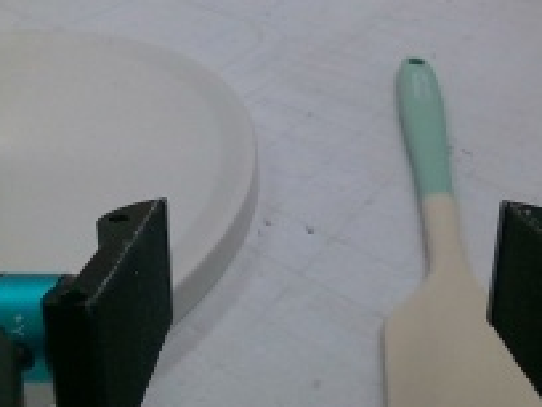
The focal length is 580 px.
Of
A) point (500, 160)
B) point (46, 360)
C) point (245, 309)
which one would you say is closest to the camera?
point (46, 360)

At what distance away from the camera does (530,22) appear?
12.86 inches

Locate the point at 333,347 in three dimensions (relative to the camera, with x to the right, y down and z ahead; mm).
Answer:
(17, 38, 153)

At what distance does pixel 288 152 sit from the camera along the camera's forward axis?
8.76 inches

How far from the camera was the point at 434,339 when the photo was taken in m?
0.15

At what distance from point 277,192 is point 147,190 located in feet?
0.15

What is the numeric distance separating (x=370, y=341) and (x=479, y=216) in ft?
0.22

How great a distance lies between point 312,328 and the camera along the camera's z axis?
0.516 ft

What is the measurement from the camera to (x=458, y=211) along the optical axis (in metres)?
0.20

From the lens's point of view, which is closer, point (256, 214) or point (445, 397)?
point (445, 397)

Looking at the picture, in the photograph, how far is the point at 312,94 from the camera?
258mm

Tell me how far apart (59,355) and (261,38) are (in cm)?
25.6

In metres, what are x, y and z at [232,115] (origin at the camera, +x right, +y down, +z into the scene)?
(-0.015, -0.034, 0.223)

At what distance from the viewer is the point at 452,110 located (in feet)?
0.82

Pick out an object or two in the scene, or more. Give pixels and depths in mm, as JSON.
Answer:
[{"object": "spatula", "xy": [471, 405], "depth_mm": 137}]

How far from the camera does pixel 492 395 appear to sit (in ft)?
0.46

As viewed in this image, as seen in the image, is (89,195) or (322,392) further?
(89,195)

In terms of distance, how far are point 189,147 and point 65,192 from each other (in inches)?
1.83
